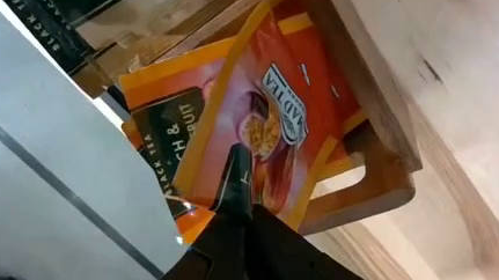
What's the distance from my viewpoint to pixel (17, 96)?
I'd say 4.2 ft.

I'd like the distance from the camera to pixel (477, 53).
Approximately 0.5 ft.

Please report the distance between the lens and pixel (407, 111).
About 0.6 ft.

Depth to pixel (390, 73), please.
0.6 ft, roughly.

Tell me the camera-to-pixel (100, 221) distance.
About 5.0 ft from the camera.

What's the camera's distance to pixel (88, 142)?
That's 4.3 ft.

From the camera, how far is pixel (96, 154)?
Somewhere near 4.4 ft.

